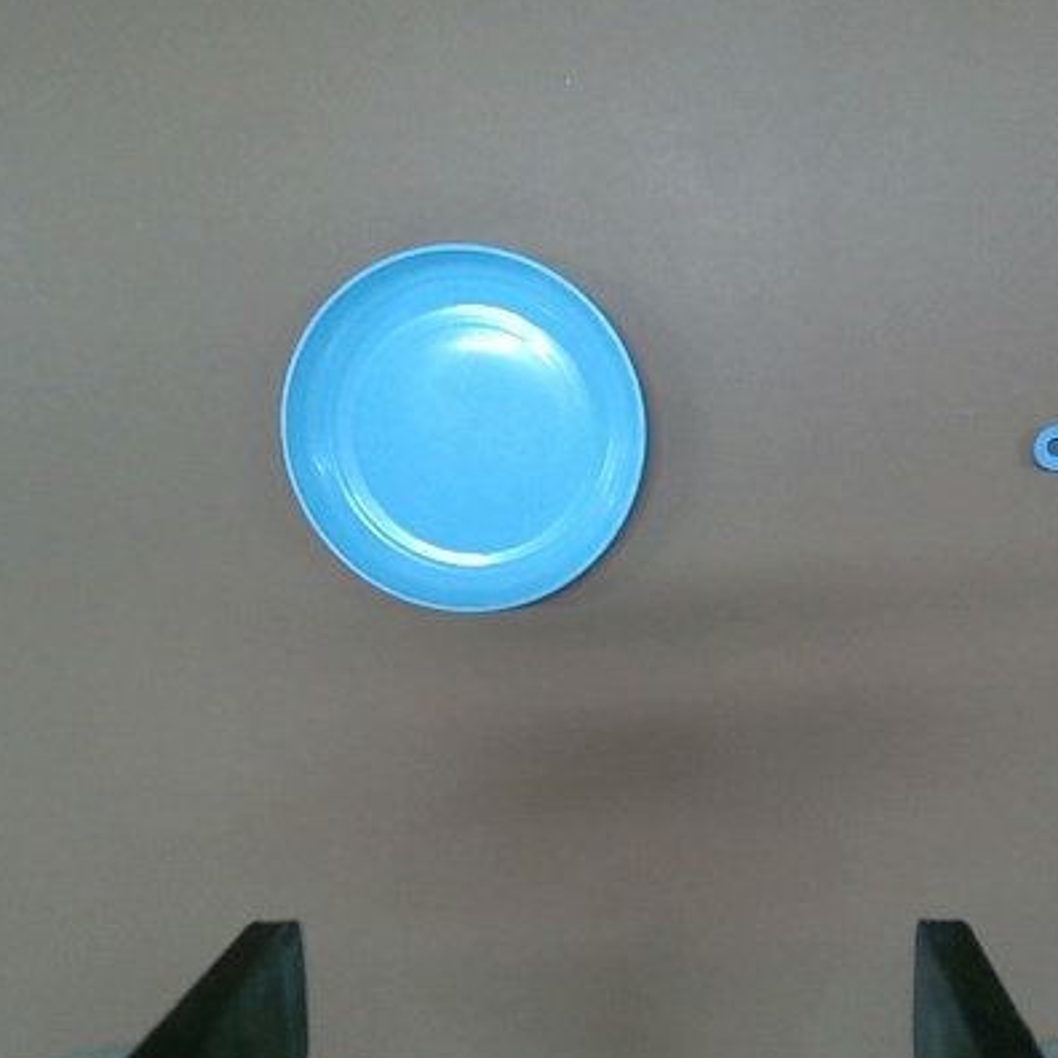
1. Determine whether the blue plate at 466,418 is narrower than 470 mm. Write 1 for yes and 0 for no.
1
